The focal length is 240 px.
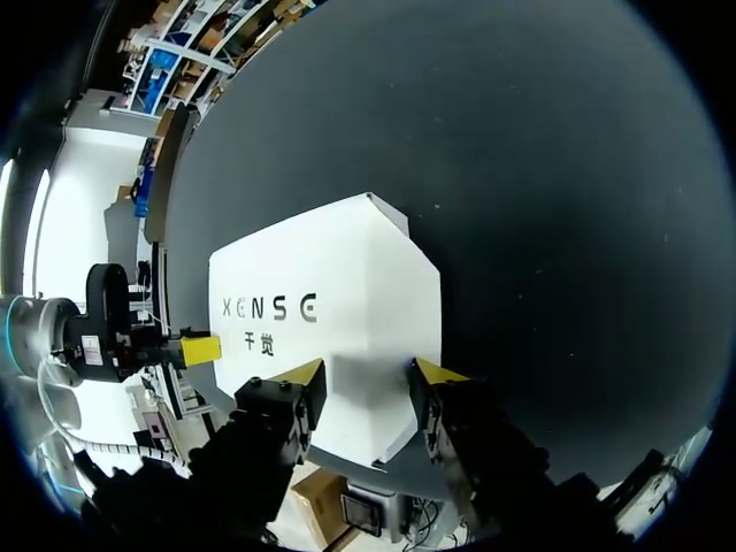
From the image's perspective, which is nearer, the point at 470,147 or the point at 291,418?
the point at 291,418

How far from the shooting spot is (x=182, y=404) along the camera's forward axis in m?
0.840

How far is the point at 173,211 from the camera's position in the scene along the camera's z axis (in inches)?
19.92

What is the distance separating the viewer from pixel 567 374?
8.9 centimetres

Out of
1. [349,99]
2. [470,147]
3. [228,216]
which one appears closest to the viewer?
[470,147]

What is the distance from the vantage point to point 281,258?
148 mm

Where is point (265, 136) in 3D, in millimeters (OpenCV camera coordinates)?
(-127, -170, 237)

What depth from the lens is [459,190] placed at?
125 millimetres

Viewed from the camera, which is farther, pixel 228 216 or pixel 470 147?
pixel 228 216

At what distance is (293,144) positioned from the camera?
0.669 feet

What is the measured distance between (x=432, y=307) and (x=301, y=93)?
0.261m

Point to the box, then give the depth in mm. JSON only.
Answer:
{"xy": [334, 311], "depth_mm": 114}

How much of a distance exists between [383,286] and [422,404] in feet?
0.176

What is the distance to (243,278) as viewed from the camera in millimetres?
176

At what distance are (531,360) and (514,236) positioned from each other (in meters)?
0.066

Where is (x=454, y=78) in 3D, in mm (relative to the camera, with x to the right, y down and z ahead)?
(60, -141, 122)

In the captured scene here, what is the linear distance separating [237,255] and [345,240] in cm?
12.0

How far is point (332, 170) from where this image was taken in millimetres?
175
